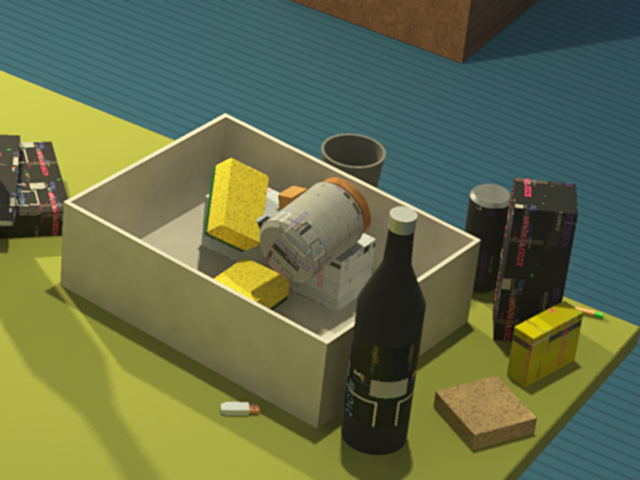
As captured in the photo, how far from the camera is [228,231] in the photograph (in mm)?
3031

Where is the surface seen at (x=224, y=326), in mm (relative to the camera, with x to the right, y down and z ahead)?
(-110, 100, 2883)

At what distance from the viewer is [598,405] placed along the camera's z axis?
4.399m

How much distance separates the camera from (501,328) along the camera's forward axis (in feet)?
9.907

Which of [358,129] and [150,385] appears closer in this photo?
[150,385]

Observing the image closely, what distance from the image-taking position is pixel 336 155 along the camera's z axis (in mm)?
3185

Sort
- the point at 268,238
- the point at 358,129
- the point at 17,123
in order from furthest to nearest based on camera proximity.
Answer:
the point at 358,129
the point at 17,123
the point at 268,238

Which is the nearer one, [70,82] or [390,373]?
[390,373]

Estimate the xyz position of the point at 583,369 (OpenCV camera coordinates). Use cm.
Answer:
(31.6, 15.5, 299.8)

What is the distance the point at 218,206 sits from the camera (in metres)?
3.043

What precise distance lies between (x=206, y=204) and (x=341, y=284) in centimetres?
20.8

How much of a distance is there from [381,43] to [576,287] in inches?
37.47

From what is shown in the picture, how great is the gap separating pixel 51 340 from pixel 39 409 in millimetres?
134

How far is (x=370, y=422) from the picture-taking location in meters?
2.797

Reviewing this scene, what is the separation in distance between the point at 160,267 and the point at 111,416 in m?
0.192

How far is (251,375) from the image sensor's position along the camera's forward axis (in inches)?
113.67

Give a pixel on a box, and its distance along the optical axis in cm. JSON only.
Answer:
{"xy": [534, 252], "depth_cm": 295.7}

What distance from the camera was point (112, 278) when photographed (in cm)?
297.5
